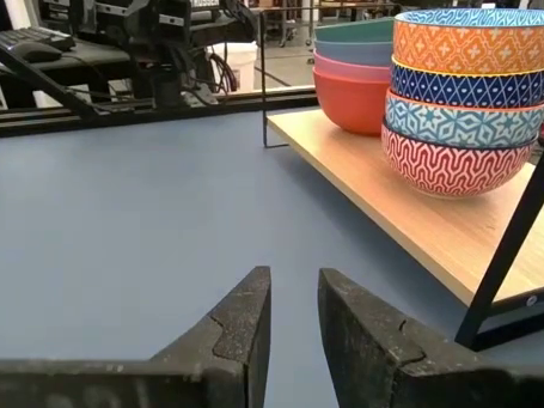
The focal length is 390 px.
Operator: You're looking through the wrist camera. How would you move to aim straight at the orange bowl at pixel (352,99), in inches? Round it. Say it as you would aloud.
Robot: four inches right / one inch up
Operator: How far is it from the fingertips to the top bowl at pixel (450,41), in inches? Round it. Say it as you would aloud.
Robot: nine inches
Operator: The blue bowl at pixel (519,90): how far above or below the gripper axis, as the wrist camera sees it, in inches? Round it. Say it as you would aloud.
Robot: two inches up
Operator: Camera-to-blue bowl at pixel (519,90) range, in inches? Round it. Say it as you would aloud.
Robot: ten inches
Operator: In the direction the gripper is pointing, how far off is the orange bowl at pixel (352,99), in inches? Round it. Say it as you would aloud.
Robot: fourteen inches
Operator: What lateral offset separates the blue bowl at pixel (519,90) from the gripper's fingertips, in inches? Round it. Say it as you would aloud.
Robot: six inches right
